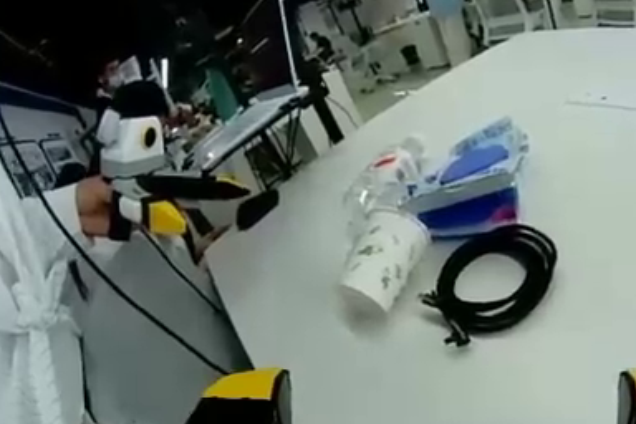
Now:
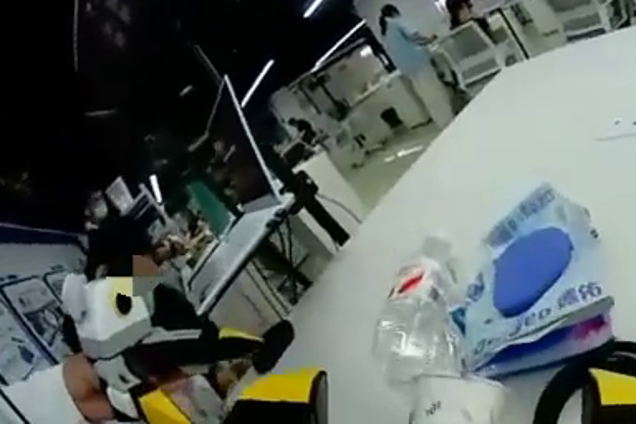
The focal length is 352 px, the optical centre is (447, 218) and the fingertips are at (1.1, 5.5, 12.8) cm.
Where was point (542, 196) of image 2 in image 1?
[502, 126]
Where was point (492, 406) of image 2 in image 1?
[415, 242]
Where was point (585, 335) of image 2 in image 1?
[499, 220]
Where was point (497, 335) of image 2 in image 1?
[432, 191]
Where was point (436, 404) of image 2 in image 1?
[377, 227]
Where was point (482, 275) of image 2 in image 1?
[439, 170]
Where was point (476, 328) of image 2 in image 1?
[420, 191]
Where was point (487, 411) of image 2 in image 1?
[410, 243]
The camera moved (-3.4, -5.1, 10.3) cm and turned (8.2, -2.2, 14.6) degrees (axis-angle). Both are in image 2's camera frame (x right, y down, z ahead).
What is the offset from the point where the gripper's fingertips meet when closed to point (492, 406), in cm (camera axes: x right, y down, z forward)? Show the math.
In image 1: (415, 242)
Lens distortion: too large to triangulate
Depth ≈ 19.8 cm
Right of the camera ≈ 2.9 cm
Down from the camera ≈ 11.9 cm
Offset = (right, down, depth) − fingertips = (2.9, 11.9, 19.8) − (1.1, 5.5, 12.8) = (1.8, 6.4, 7.0) cm
Is that point where the fingertips would close? no
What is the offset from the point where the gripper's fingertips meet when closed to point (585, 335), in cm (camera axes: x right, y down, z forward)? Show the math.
In image 1: (499, 220)
Lens distortion: too large to triangulate
Depth ≈ 23.6 cm
Right of the camera ≈ 10.2 cm
Down from the camera ≈ 8.7 cm
Offset = (right, down, depth) − fingertips = (10.2, 8.7, 23.6) − (1.1, 5.5, 12.8) = (9.1, 3.2, 10.8) cm
Is that point where the fingertips would close? no
